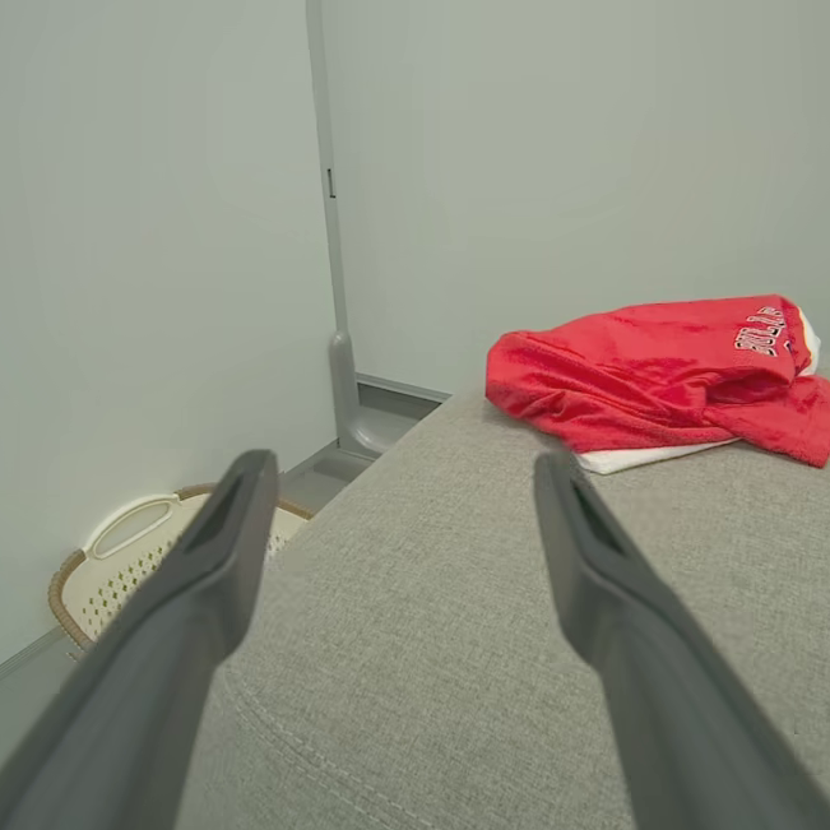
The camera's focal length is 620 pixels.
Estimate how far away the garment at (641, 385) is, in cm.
40.0
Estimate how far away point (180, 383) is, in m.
0.691
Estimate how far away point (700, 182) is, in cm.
74.7
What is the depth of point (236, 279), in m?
0.718
